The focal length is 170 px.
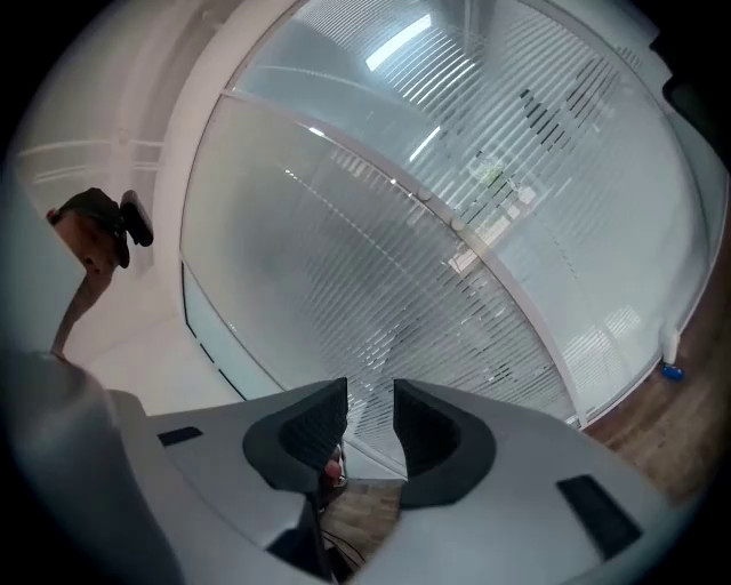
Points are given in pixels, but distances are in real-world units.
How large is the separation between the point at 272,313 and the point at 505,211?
0.803 meters

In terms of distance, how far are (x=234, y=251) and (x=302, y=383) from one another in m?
0.662

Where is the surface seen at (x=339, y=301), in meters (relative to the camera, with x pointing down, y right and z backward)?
(0.025, -0.088, -0.518)

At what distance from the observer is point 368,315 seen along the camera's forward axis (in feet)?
1.642

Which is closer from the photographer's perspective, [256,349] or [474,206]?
[474,206]

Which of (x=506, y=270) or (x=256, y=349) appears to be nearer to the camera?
(x=506, y=270)

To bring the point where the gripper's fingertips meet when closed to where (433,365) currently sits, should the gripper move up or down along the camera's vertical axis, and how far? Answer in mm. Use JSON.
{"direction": "down", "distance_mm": 164}

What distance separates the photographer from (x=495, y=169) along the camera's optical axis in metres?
0.266

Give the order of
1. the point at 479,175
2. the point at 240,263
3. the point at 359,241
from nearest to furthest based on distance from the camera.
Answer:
the point at 479,175 → the point at 359,241 → the point at 240,263

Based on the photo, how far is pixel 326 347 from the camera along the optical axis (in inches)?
23.55

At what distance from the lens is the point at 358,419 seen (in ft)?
2.283

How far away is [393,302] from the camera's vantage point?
46.0 centimetres

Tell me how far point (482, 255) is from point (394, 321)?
28.0 cm

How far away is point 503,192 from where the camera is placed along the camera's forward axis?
0.276 m

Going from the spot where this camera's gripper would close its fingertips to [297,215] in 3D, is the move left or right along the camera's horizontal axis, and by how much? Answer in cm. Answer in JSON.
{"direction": "left", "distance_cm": 20.6}

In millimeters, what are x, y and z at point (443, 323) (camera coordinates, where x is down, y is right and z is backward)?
(82, 196, -426)

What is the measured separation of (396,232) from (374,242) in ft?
0.209

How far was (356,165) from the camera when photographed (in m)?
0.360

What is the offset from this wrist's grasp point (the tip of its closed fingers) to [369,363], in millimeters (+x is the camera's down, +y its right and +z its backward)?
(188, 9, -451)

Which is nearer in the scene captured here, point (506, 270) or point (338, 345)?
point (506, 270)

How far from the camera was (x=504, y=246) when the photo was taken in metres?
0.310

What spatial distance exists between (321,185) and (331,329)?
0.439 metres

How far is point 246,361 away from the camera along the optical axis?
0.910 meters

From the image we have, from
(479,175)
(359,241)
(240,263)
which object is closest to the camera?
(479,175)

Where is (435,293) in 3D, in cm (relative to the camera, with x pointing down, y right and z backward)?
(0.1, 16.6, -41.0)

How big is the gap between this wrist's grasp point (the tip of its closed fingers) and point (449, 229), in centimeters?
35.6

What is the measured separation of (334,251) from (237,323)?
28.61 inches
